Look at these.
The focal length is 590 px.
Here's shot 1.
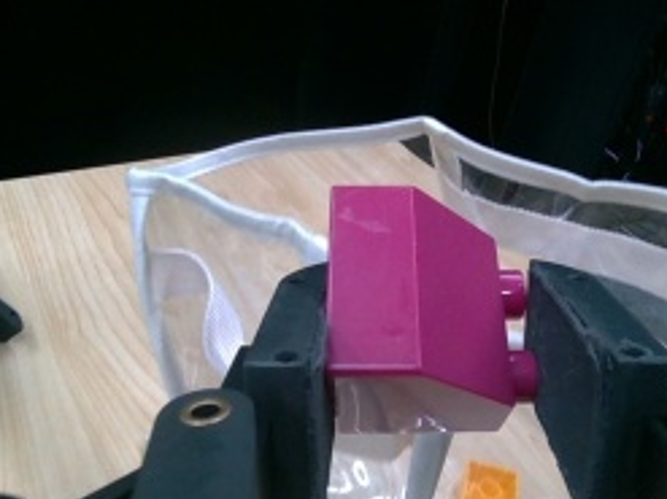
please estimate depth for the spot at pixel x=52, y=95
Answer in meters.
1.39 metres
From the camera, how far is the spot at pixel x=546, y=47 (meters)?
1.54 metres
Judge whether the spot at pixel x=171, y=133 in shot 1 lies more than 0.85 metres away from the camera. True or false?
true
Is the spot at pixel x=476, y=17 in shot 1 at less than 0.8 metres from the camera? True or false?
false
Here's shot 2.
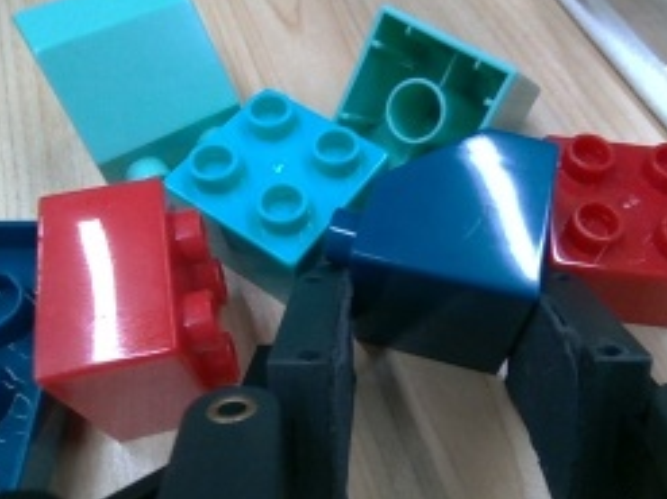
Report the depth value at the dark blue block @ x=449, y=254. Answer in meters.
0.08 metres
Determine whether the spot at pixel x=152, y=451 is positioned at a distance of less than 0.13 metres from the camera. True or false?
true
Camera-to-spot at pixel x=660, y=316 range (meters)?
0.11 metres
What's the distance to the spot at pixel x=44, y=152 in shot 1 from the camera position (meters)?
1.47 metres
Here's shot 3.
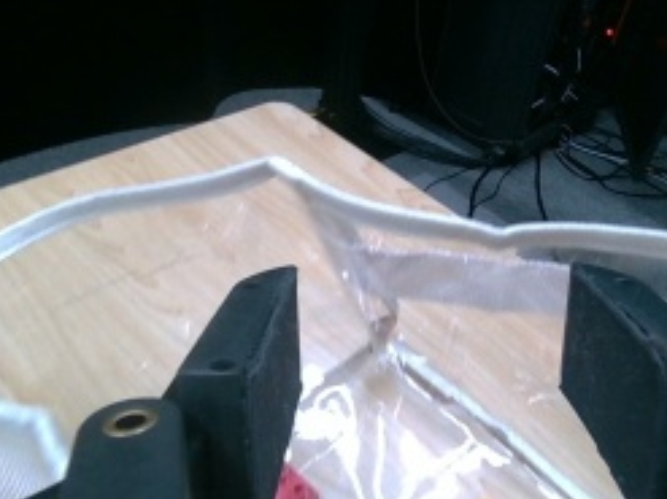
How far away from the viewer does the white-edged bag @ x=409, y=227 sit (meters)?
0.20 metres
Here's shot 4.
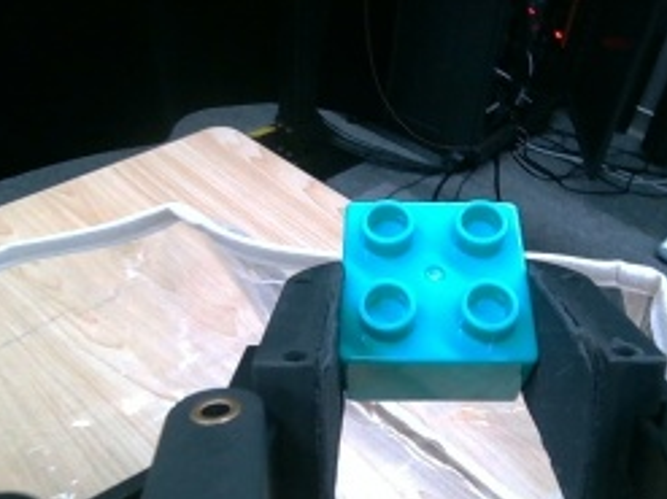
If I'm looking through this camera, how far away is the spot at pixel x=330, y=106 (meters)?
1.75 metres
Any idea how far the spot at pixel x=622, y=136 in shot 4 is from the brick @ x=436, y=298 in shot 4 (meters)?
2.19 metres
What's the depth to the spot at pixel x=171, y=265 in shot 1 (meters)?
0.28 metres
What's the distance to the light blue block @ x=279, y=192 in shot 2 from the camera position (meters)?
0.11 metres
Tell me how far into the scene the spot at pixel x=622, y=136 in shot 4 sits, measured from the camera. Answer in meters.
2.00 metres
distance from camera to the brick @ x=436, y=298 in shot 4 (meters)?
0.10 metres
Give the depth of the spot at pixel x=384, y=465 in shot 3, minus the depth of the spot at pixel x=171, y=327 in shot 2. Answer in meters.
0.25 metres
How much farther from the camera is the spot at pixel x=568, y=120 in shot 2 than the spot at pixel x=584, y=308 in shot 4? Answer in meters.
0.06 metres
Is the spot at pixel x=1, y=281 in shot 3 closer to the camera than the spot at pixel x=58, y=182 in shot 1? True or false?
true
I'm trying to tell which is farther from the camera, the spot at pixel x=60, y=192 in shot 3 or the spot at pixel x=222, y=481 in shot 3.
the spot at pixel x=60, y=192 in shot 3
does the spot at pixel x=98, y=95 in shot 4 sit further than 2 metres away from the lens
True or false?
false
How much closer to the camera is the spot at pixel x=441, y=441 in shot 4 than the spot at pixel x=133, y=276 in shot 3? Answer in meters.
0.07 metres
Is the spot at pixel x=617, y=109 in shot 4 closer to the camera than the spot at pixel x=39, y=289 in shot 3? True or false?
false
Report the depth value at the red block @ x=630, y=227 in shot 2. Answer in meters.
0.09 metres
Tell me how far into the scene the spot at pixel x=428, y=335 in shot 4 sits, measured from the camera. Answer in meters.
0.09 metres
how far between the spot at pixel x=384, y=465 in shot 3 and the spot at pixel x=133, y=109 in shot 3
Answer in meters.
1.36 metres
